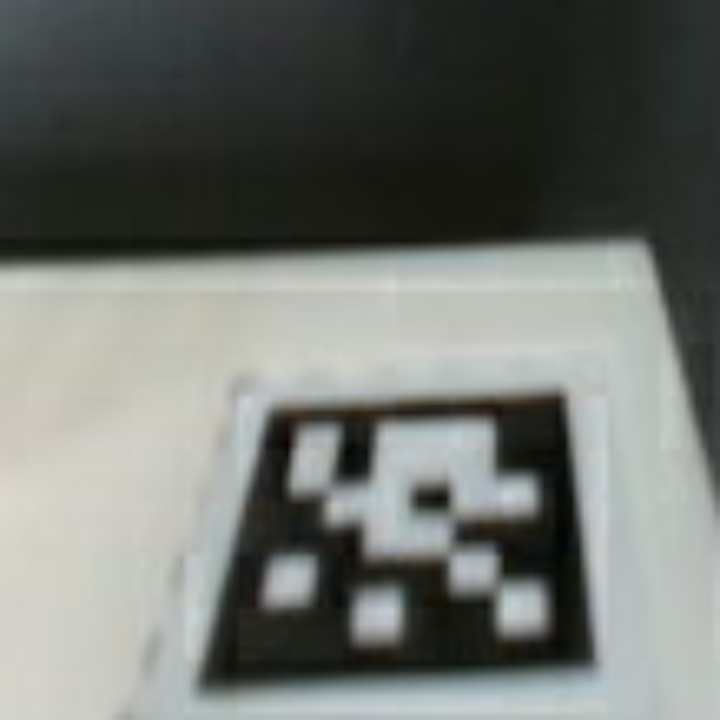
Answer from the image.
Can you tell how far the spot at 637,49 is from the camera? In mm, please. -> Around 99 millimeters
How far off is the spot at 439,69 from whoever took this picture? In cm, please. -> Around 10.3 centimeters
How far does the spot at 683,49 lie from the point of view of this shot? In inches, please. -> Around 3.9 inches
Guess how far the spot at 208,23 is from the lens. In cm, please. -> Around 10.5 centimeters
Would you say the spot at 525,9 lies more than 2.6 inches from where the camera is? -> Yes
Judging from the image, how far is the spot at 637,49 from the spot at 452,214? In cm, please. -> Around 2.1 centimeters
